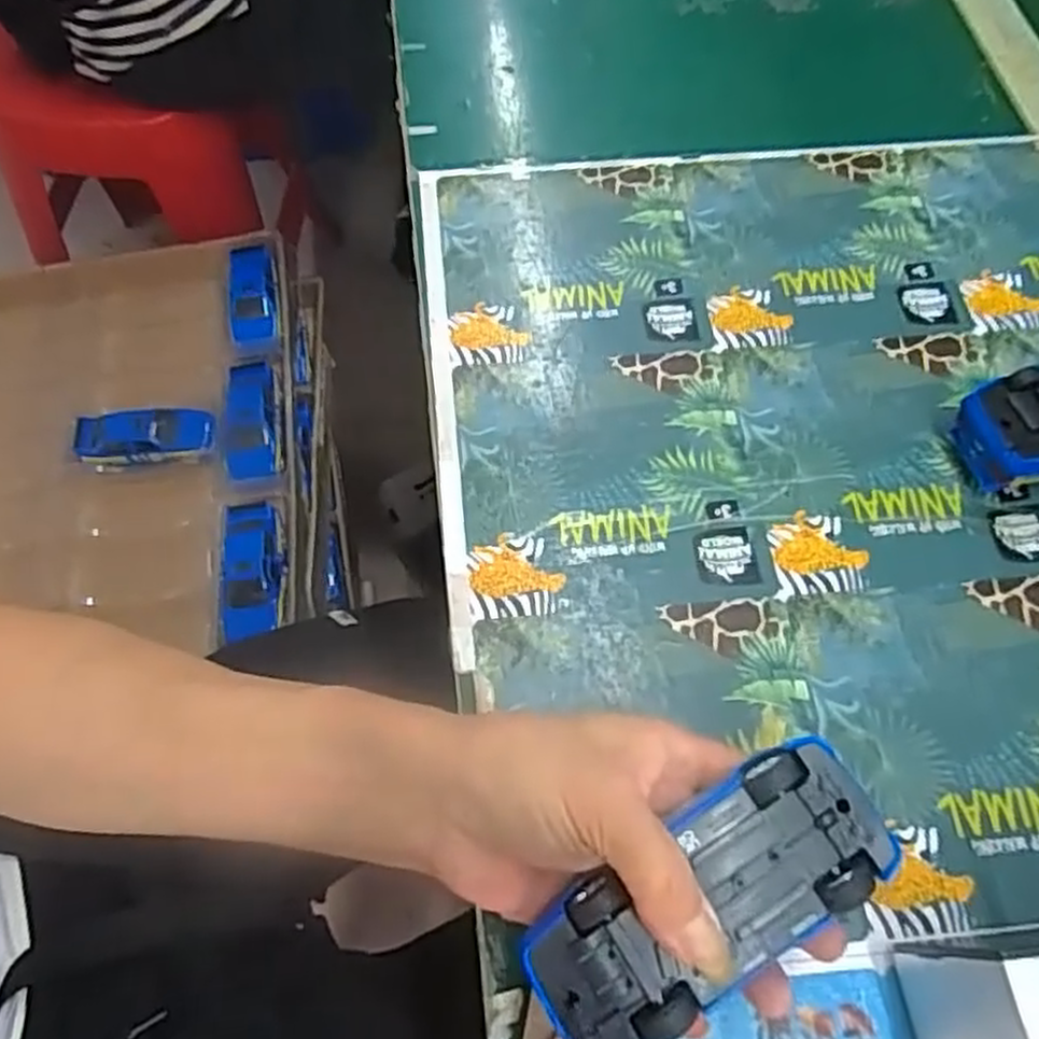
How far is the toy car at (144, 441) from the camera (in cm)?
81.2
